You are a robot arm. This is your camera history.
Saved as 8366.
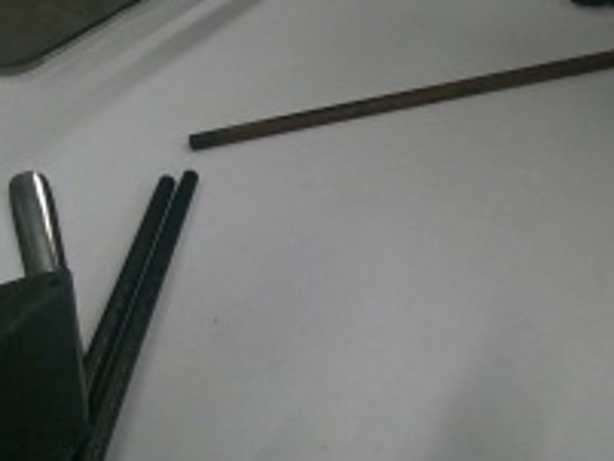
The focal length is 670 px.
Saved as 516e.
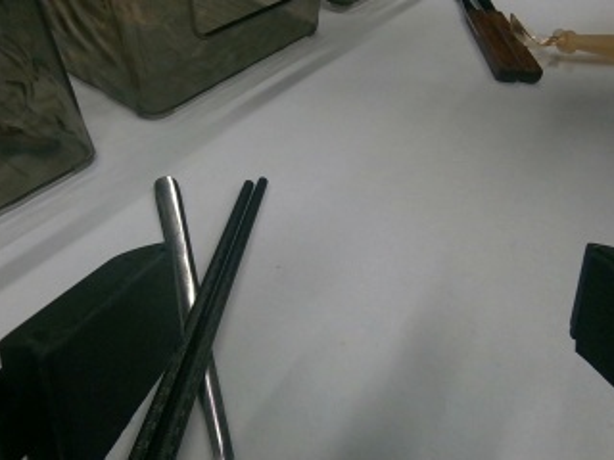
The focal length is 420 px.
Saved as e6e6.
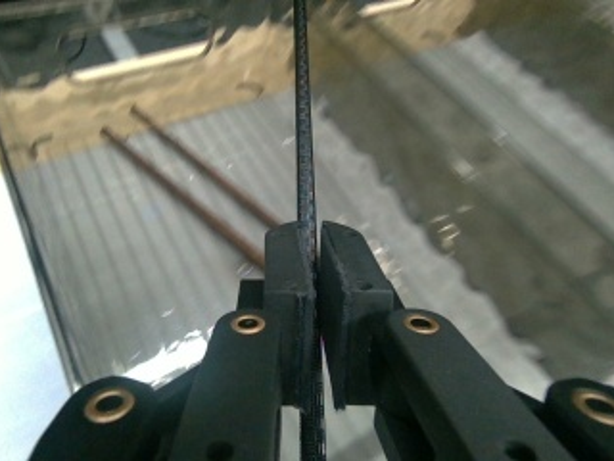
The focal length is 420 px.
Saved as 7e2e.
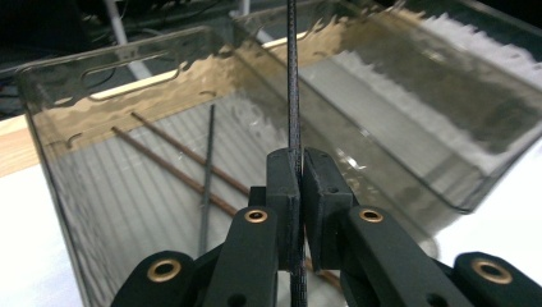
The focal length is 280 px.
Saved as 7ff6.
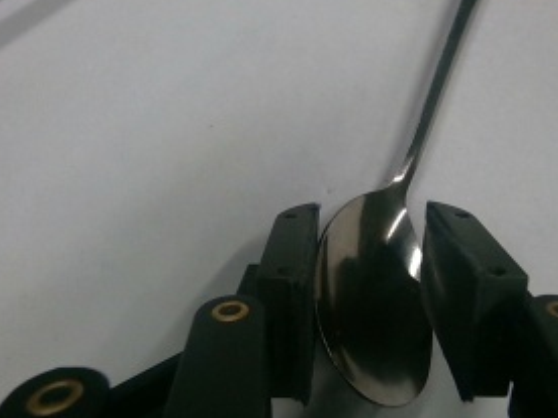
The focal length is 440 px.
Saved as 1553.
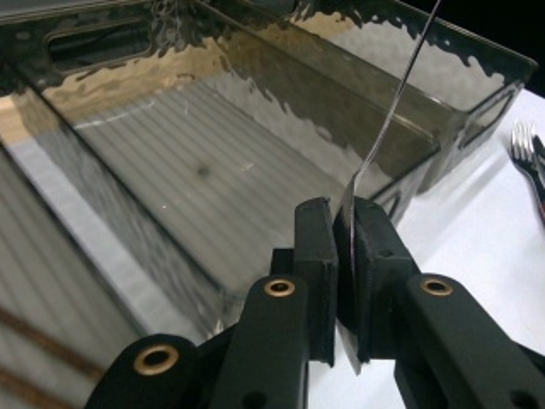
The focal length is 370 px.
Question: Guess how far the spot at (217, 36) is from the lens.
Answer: Roughly 312 mm.

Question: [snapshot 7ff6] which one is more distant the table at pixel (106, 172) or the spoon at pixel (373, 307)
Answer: The table is the farther one.

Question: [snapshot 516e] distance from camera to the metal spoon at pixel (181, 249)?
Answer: Roughly 165 mm.

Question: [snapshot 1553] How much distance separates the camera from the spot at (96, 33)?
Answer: Somewhere near 297 mm.

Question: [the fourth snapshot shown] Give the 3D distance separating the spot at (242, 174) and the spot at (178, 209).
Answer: Somewhere around 61 mm.

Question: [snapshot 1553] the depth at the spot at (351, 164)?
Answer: I'd say 265 mm.

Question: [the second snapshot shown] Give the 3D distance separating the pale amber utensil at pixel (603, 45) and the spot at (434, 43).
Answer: It's about 128 mm.

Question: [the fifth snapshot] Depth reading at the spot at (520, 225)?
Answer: Around 110 mm.

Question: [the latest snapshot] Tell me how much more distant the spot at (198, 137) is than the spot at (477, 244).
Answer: Something like 52 mm.

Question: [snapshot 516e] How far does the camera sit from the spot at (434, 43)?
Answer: I'd estimate 301 mm.

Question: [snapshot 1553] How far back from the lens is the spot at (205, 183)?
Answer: Somewhere near 272 mm.

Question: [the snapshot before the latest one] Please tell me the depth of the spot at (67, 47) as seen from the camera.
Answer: Approximately 143 mm.

